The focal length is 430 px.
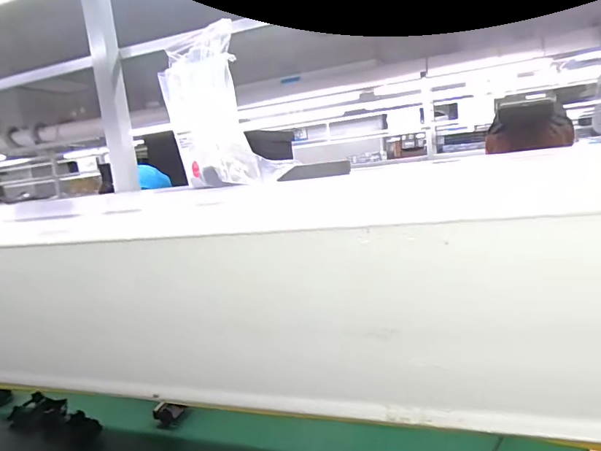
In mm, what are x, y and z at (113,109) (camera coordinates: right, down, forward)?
(-381, -237, 873)

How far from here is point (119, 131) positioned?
0.88 metres

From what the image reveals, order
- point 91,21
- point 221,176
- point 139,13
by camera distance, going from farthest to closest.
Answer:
1. point 139,13
2. point 91,21
3. point 221,176

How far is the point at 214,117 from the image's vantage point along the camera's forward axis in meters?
0.63

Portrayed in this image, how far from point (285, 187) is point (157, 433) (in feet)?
2.05

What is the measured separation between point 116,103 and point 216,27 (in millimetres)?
373

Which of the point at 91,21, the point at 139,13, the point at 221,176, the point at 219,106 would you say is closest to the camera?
the point at 221,176

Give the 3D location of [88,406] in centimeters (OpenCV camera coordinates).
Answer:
(-44.7, 38.1, 90.6)

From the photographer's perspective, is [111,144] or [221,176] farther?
[111,144]

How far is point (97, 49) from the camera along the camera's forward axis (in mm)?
845

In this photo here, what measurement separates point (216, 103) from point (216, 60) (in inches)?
2.30

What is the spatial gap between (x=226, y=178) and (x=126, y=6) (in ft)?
1.98

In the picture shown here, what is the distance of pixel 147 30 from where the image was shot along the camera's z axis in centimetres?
96.9

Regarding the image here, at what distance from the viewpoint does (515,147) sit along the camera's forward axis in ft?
2.97

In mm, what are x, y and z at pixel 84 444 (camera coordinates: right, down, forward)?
(-406, 411, 805)

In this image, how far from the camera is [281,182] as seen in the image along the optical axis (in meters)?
0.59

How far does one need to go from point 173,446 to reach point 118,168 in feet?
2.00

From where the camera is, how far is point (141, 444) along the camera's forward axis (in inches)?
34.84

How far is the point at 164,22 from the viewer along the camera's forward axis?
3.334 feet

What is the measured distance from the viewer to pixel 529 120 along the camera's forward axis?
0.86 metres

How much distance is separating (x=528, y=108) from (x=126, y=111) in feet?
2.68

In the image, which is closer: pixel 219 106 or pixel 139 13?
pixel 219 106

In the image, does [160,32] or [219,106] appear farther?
[160,32]
